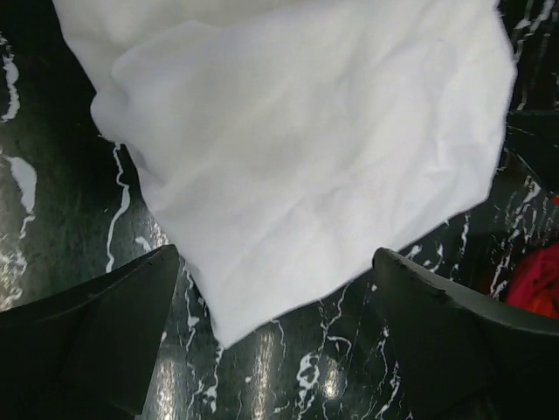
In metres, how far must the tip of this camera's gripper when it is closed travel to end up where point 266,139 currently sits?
0.06

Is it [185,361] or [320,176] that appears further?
[185,361]

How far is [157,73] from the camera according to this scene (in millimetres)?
136

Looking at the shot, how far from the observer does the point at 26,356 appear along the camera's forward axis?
0.06 meters

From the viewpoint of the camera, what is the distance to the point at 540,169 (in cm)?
26.2

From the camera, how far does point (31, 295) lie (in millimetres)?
175

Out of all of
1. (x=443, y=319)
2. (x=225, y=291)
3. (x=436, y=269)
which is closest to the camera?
(x=443, y=319)

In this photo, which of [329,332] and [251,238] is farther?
[329,332]

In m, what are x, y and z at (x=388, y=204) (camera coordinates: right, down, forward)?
(0.069, -0.006, 0.220)

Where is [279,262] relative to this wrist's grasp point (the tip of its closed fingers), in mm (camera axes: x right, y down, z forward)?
(1, 10, 57)

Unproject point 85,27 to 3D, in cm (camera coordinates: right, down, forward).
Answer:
(-8.2, -7.8, 14.1)

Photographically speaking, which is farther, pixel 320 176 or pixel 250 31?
pixel 320 176

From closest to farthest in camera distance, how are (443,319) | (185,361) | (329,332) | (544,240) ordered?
(443,319)
(185,361)
(329,332)
(544,240)

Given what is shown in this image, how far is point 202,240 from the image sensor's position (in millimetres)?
181

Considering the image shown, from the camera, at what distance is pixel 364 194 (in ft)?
0.69

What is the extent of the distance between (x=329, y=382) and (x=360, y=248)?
176 millimetres

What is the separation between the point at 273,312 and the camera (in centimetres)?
22.0

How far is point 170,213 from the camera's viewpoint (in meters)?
0.17

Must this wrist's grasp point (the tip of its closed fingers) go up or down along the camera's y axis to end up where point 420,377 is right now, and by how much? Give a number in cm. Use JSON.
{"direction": "down", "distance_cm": 3.1}

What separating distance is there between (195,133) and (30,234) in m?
0.10

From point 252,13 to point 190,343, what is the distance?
0.680ft

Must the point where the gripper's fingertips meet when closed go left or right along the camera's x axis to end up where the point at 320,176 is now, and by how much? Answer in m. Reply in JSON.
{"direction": "right", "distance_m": 0.025}

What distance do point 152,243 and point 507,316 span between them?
175 millimetres

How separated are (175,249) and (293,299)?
0.10m

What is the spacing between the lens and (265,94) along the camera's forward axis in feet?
0.53

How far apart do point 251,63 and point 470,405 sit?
0.473 ft

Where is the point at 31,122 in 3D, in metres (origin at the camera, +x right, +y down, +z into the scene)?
(-0.113, -0.041, 0.152)
